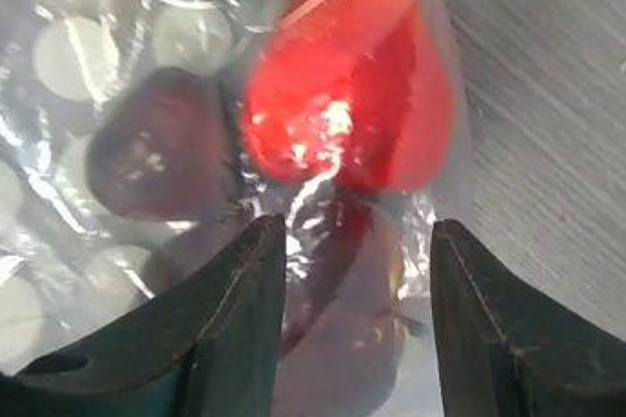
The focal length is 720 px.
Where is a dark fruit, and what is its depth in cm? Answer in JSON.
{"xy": [155, 160], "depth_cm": 20.7}
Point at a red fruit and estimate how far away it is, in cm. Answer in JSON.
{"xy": [349, 87], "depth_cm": 19.0}
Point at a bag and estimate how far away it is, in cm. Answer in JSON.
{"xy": [135, 28], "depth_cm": 24.8}
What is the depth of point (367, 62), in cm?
19.2
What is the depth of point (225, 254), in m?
0.118
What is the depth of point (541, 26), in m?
0.245
